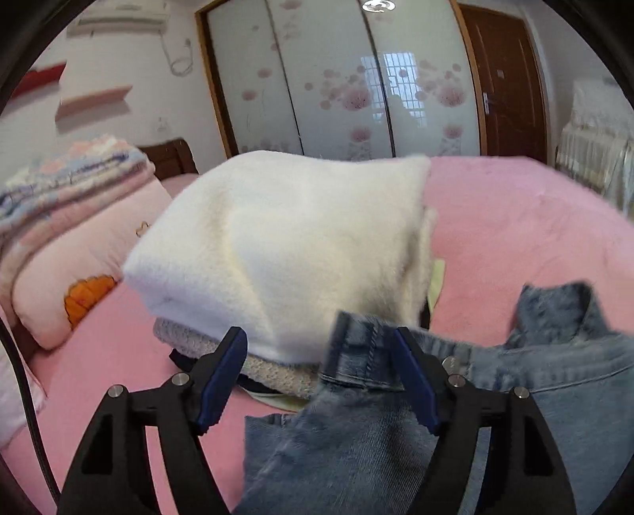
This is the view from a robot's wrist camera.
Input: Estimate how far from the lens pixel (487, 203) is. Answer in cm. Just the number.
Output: 44.4
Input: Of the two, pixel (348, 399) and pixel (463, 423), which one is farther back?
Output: pixel (348, 399)
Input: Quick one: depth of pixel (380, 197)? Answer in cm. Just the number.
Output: 18.0
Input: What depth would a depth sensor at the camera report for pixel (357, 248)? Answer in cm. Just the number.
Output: 14.7
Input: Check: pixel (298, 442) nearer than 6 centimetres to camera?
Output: No.
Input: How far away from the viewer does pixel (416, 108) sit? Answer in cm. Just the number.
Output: 133.2
